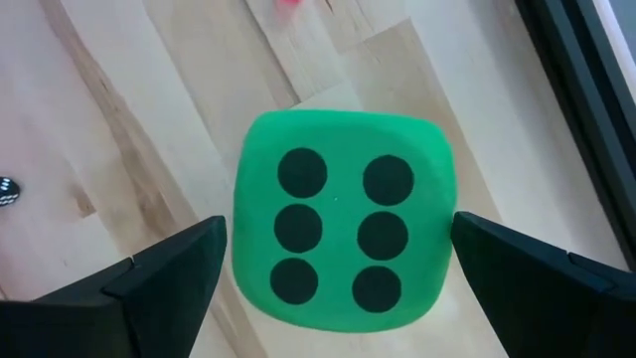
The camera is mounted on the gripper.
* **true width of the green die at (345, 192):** 0.07 m
